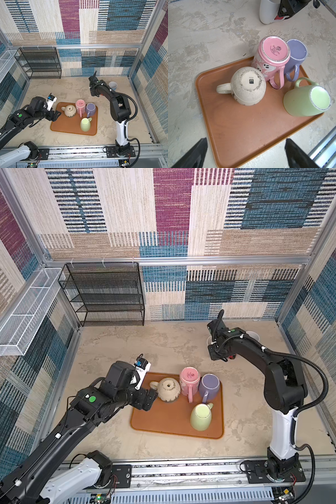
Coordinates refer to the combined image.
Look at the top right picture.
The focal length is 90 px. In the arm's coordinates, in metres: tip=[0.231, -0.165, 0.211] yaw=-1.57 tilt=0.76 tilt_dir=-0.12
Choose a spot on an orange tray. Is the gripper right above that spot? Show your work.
Orange tray: at (248, 123)
Going straight down, the gripper lands at: (238, 119)
Error right in the image: about 0.031 m
Error up in the image: about -0.013 m
Image right, in the arm's axes = (cos(yaw), sin(yaw)) = (cos(-1.57), sin(-1.57)) = (0.001, -1.000)
Image up, in the arm's axes = (-sin(yaw), cos(yaw)) = (1.000, 0.001)
Move = error right * image right + error up * image up = 0.031 * (0.001, -1.000) + (-0.013) * (1.000, 0.001) = (-0.013, -0.031) m
Target = tip + move = (0.231, -0.165) + (-0.013, -0.031) = (0.218, -0.196) m
Distance to move = sqrt((-0.013)^2 + (-0.031)^2) = 0.034 m
Lined up (within 0.02 m)? 0.034 >= 0.02, so no
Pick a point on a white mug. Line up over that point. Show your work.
White mug: at (268, 11)
Going straight down, the gripper lands at: (238, 119)
Error right in the image: about 0.106 m
Error up in the image: about 0.350 m
Image right, in the arm's axes = (cos(yaw), sin(yaw)) = (cos(-1.57), sin(-1.57)) = (0.001, -1.000)
Image up, in the arm's axes = (-sin(yaw), cos(yaw)) = (1.000, 0.001)
Move = error right * image right + error up * image up = 0.106 * (0.001, -1.000) + 0.350 * (1.000, 0.001) = (0.350, -0.106) m
Target = tip + move = (0.231, -0.165) + (0.350, -0.106) = (0.581, -0.271) m
Distance to move = sqrt(0.350^2 + (-0.106)^2) = 0.366 m
Already lined up (within 0.02 m)? 0.366 >= 0.02, so no
